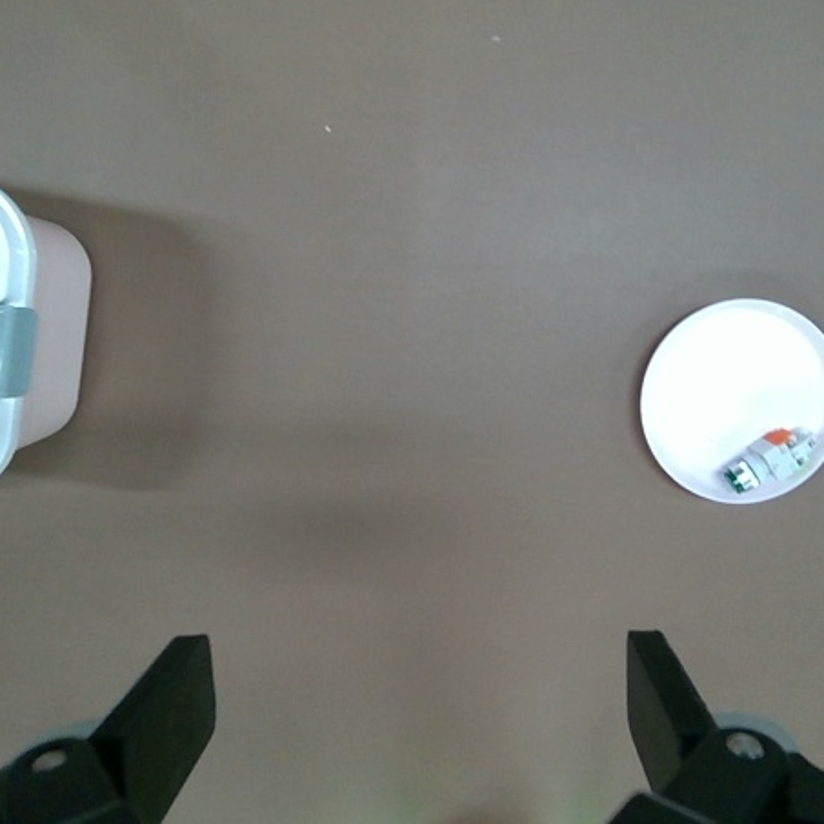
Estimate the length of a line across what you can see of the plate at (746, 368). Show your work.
True span ≈ 18.4 cm
Edges: (743, 299), (743, 502)
Span in pixels = 502 - 299 = 203 px
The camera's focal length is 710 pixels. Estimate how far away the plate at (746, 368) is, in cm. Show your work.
Distance = focal length × true span / span in pixels = 710 × 18.4 / 203 = 64.4 cm
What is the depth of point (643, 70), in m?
0.614
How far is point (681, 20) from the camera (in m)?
0.609
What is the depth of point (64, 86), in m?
0.620
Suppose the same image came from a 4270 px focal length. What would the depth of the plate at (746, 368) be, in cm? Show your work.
Distance = focal length × true span / span in pixels = 4270 × 18.4 / 203 = 387.0 cm
